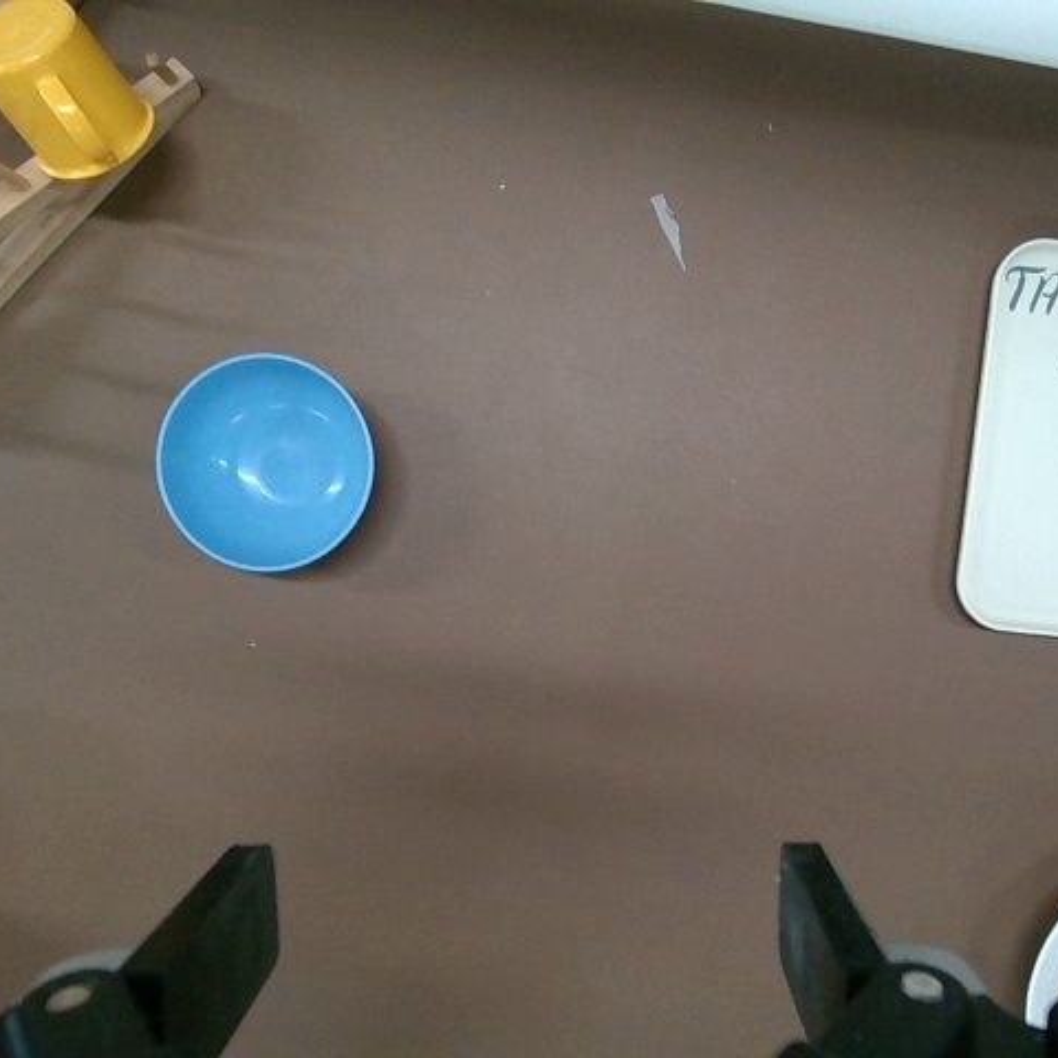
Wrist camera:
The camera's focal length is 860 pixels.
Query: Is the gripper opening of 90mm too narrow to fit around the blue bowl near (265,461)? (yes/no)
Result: yes
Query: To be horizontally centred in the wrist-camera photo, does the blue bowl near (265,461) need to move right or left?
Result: right
